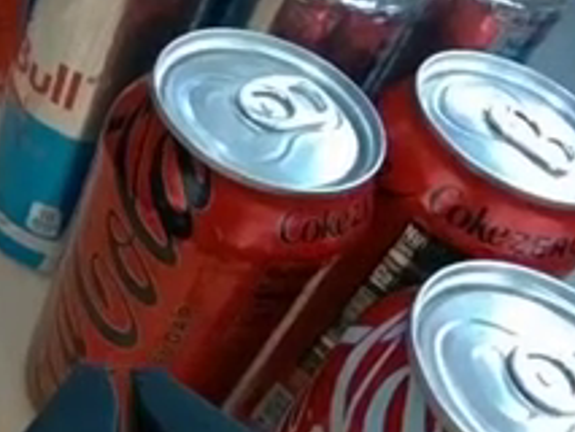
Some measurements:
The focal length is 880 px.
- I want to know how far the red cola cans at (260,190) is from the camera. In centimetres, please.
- I'd say 18.3cm.
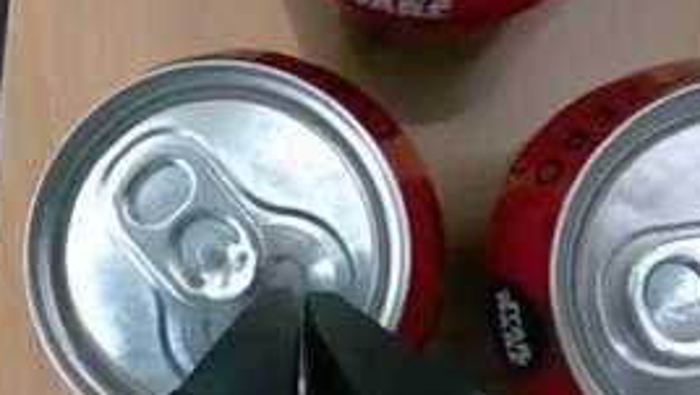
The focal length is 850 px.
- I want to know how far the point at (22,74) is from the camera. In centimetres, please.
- I'd say 23.6cm.
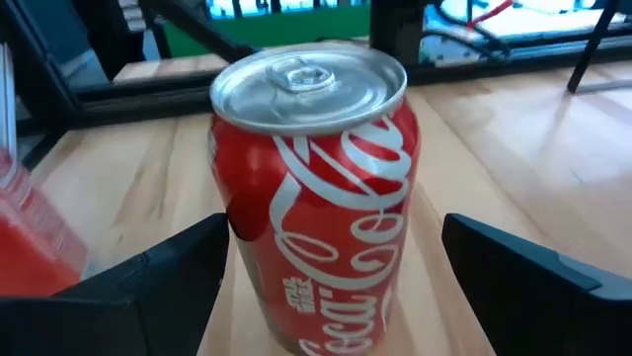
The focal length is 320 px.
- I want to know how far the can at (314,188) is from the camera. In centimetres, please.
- I'd say 7.5cm.
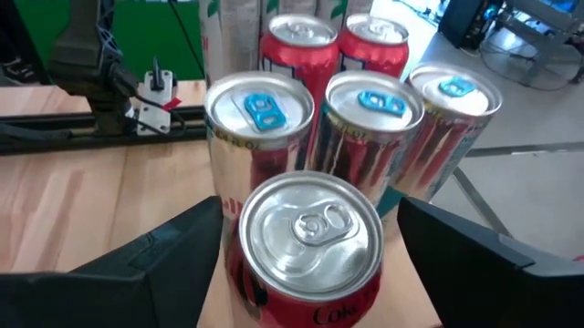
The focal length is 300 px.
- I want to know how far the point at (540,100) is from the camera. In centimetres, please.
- I'd say 246.3cm.
